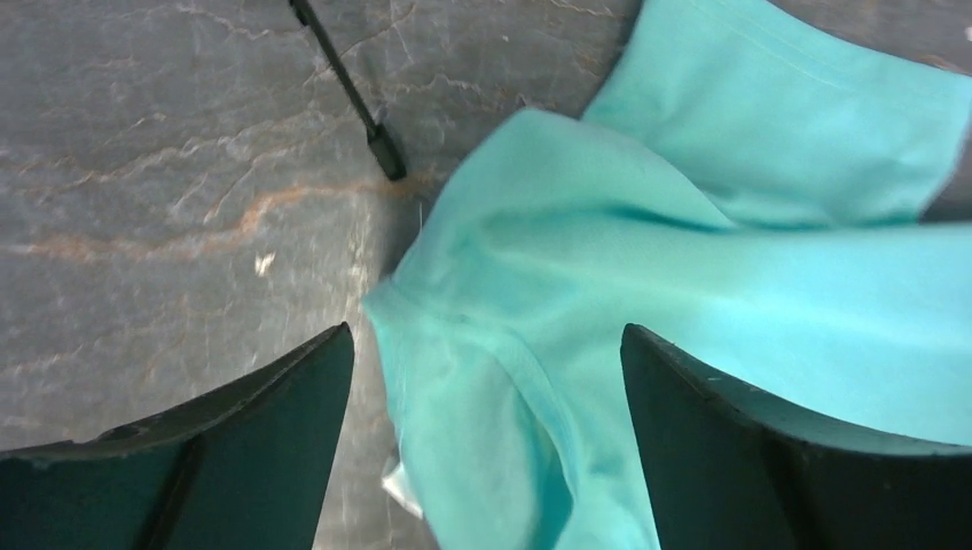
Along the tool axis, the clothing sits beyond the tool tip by 71 mm.
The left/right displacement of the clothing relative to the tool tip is 89 mm to the right.
